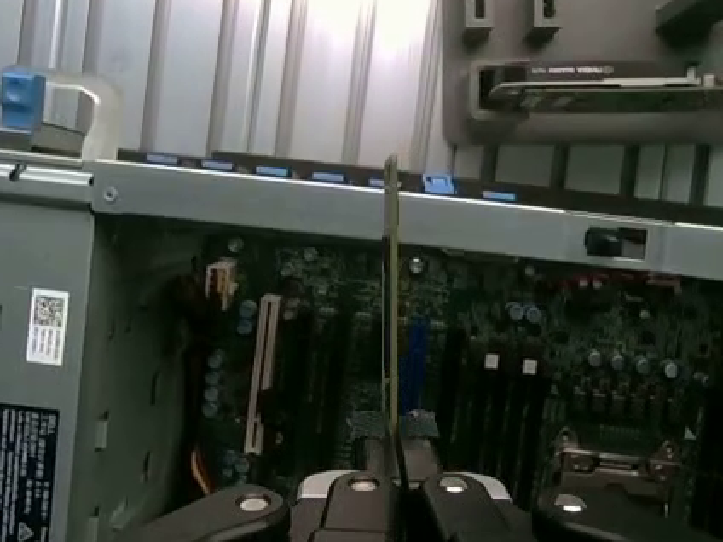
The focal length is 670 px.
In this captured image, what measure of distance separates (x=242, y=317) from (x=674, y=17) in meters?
0.280

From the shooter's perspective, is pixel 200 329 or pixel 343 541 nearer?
pixel 343 541

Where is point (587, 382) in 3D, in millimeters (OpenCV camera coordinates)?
(123, 60, 370)

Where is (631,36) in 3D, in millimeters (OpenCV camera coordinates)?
(149, -129, 362)

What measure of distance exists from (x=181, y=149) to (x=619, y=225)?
25.6 cm

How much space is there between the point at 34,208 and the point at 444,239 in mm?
138

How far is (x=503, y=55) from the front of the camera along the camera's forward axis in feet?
1.187

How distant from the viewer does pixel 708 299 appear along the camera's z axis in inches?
14.38

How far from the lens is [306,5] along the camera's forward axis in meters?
0.373

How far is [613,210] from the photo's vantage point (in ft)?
1.154

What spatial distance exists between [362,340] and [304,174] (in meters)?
0.096

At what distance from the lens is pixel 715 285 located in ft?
1.196

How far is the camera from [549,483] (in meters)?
0.375

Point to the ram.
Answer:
[394, 304]

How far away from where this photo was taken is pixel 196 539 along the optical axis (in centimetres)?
9.1

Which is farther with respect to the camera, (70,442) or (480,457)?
(480,457)

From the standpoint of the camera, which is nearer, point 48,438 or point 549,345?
point 48,438

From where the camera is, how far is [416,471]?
4.91 inches
